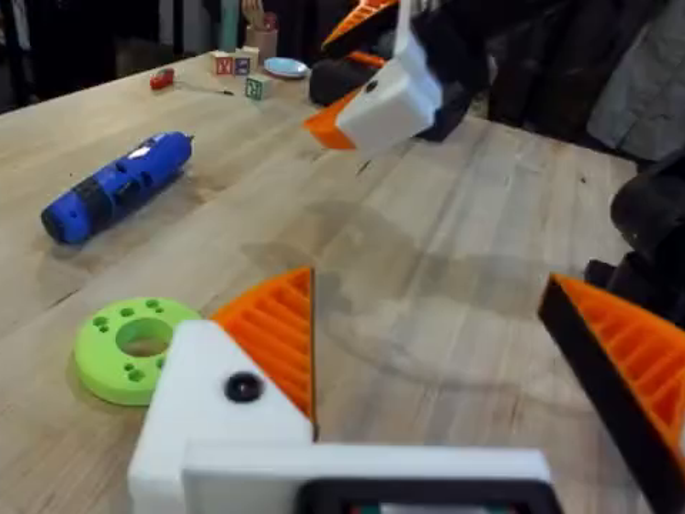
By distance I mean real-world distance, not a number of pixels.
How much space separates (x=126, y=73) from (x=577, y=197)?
2.139 meters

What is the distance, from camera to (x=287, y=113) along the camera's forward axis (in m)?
0.798

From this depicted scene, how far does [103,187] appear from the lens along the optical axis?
462mm

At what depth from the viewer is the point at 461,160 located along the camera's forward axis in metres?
0.763

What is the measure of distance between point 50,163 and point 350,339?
15.38 inches

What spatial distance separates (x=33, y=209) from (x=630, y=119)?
3.600ft

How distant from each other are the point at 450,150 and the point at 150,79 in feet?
1.592

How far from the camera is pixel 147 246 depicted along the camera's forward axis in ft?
1.516

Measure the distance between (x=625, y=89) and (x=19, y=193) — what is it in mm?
1090

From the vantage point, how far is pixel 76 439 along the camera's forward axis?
29.8 cm

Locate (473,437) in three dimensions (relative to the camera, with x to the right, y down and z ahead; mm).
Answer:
(89, 123, 361)

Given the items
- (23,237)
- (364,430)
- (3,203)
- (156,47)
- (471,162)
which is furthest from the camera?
(156,47)

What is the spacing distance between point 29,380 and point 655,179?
1.511 ft

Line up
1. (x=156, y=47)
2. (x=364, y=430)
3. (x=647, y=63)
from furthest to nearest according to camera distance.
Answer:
(x=156, y=47), (x=647, y=63), (x=364, y=430)

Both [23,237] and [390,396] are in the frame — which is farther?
[23,237]

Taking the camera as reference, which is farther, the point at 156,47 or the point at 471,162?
the point at 156,47

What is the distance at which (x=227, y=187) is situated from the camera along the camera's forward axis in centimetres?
57.8

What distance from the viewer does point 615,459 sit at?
36.9 centimetres

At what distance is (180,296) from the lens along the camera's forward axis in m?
0.417

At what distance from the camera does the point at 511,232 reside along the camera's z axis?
615 mm

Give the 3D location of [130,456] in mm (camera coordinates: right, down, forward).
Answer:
(-125, 117, 297)

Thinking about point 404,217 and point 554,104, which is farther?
point 554,104

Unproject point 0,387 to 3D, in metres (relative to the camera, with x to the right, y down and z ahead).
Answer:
(-0.217, 0.083, 0.315)
